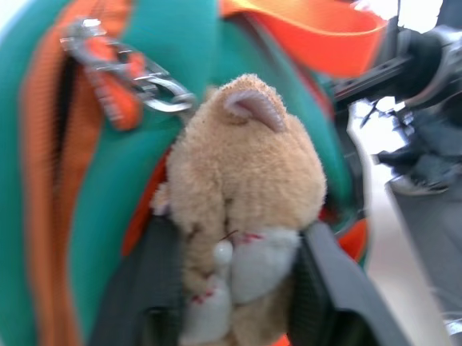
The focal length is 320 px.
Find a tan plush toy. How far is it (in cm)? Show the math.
Pixel: (244, 188)
Edges: (154, 202), (299, 244)
Apparent size = √((299 - 154)² + (244 - 202)²) = 151 px
Actual size ≈ 3.7 cm
Depth = focal length · actual size / apparent size = 320 · 3.7 / 151 = 7.8 cm
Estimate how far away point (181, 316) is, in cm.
6.5
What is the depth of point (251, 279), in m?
0.072
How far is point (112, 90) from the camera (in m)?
0.082
